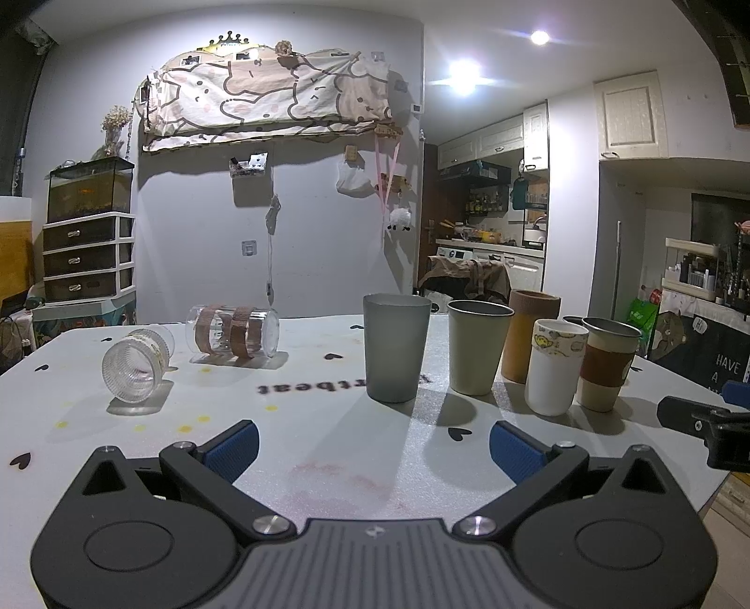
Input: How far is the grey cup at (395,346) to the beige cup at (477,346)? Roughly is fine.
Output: It comes to 10 cm.
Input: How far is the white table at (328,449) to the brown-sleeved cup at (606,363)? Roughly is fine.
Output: It comes to 31 cm.
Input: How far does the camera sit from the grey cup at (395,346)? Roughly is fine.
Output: The camera is 36 cm from the grey cup at (395,346).
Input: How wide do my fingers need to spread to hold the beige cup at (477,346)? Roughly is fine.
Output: Just about 6 cm.
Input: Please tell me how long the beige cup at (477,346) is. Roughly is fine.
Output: That's around 12 cm.
